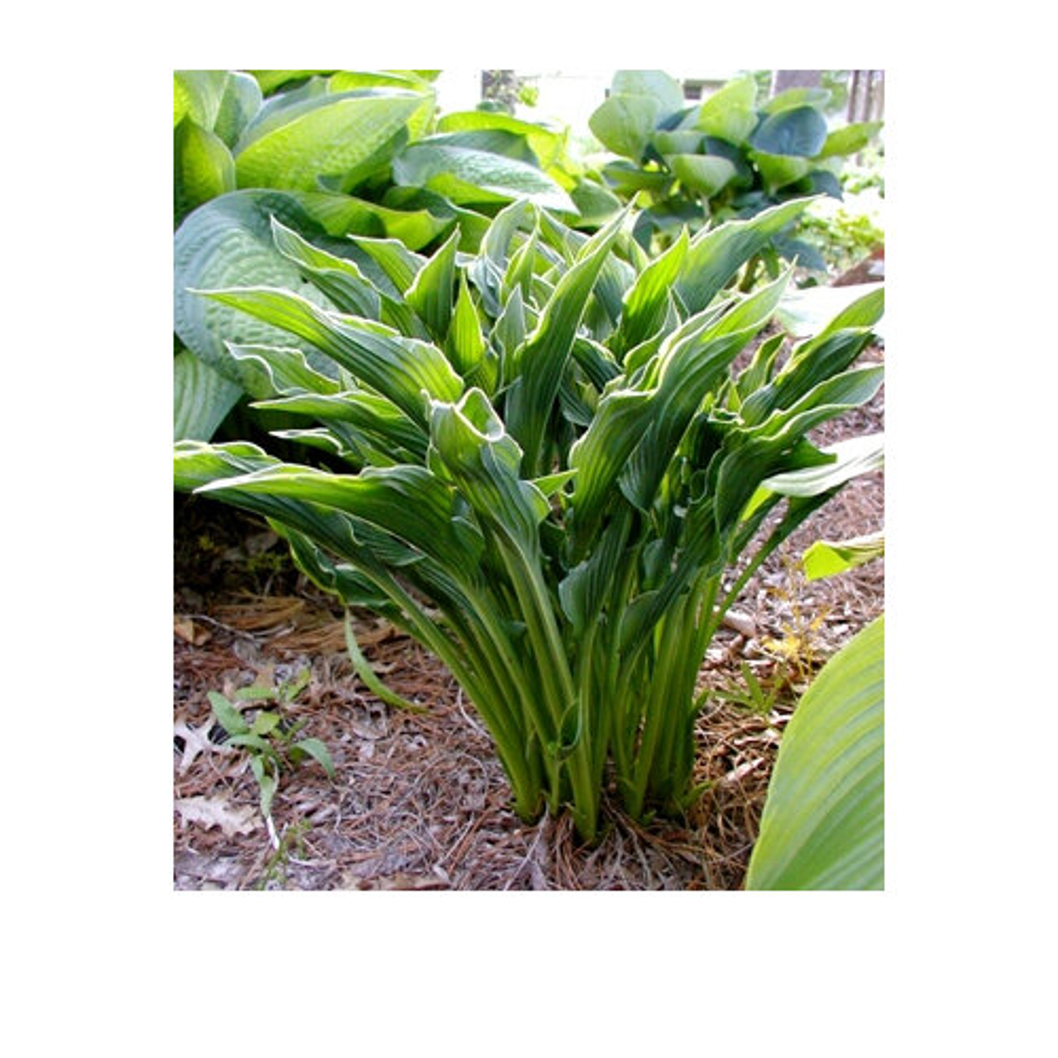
The straight-line distance between the blue-green hosta leaf located at (830, 781) and the small weed plant located at (269, 735) is 0.53 meters.
Between the small weed plant located at (269, 735) and the blue-green hosta leaf located at (830, 781), the object deeper in the scene is the small weed plant.
Measured from the camera, the fallen leaf located at (219, 815) is 1.27 meters away.
